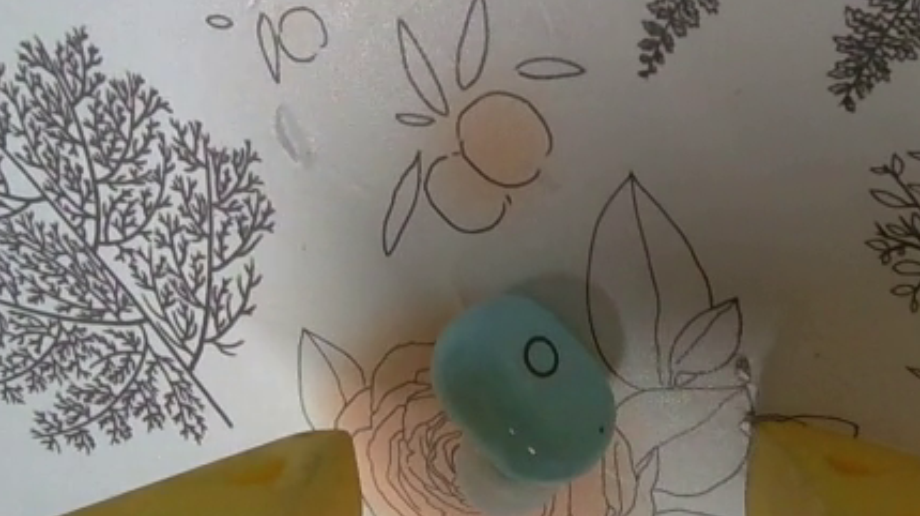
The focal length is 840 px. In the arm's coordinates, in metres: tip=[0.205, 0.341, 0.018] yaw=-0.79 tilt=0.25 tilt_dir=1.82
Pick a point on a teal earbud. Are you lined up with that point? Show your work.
Teal earbud: at (520, 386)
Where the gripper would land: (553, 465)
Offset right in the image ≈ -0.003 m
Offset up in the image ≈ 0.011 m
Image right, in the arm's axes = (cos(yaw), sin(yaw)) = (cos(-0.79), sin(-0.79)) = (0.704, -0.710)
Image up, in the arm's axes = (-sin(yaw), cos(yaw)) = (0.710, 0.704)
Move = offset right · image right + offset up · image up = -0.003 · (0.704, -0.710) + 0.011 · (0.710, 0.704) = (0.006, 0.010) m
Target = tip + move = (0.205, 0.341) + (0.006, 0.010) = (0.211, 0.351) m
Length of the move = √(0.006² + 0.010²) = 0.012 m
Lined up (within 0.02 m)? 0.012 < 0.02, so yes
